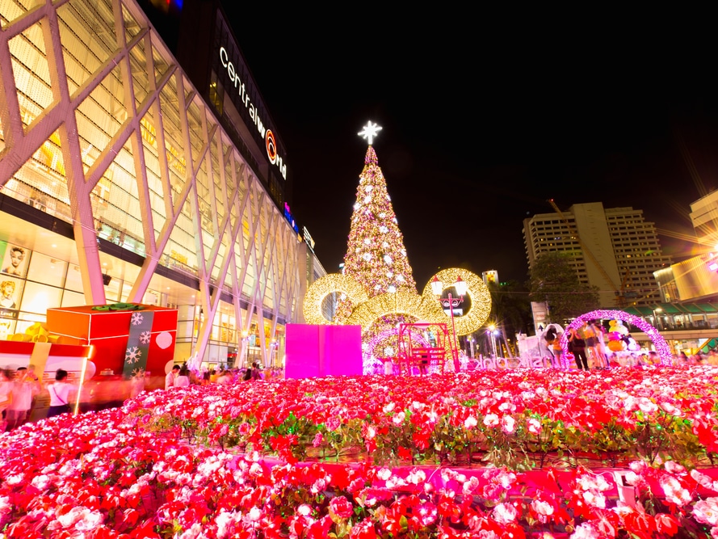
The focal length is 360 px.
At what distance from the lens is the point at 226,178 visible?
3101 cm

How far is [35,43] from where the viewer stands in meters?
17.3

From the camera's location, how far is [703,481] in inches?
78.8

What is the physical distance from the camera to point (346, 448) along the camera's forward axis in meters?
4.29

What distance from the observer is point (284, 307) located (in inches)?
1930

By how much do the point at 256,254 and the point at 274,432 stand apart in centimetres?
3259

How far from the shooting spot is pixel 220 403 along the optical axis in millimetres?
4497

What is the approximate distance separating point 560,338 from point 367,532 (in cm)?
1887

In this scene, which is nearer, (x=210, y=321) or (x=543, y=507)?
(x=543, y=507)

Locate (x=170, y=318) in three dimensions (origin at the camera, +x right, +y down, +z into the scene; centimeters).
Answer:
(-534, 140, 1015)

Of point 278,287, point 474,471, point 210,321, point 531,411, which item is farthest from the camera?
point 278,287

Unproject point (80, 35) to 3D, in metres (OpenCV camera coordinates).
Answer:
(-14.98, -12.54, 19.24)

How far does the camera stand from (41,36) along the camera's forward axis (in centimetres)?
1763

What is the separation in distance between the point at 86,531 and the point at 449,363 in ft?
47.4

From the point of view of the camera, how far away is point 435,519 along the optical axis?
2255 mm

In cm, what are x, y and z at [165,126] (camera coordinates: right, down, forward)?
(-1396, -1028, 2579)

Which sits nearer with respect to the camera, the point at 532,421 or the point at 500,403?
the point at 532,421

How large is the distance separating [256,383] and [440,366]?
7.88 m

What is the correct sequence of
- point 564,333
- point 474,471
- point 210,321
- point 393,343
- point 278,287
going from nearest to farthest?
point 474,471 → point 564,333 → point 393,343 → point 210,321 → point 278,287

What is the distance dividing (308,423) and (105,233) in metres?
19.2

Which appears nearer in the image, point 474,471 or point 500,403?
point 474,471

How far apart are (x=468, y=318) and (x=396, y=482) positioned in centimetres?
1304

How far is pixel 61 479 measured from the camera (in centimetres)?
312
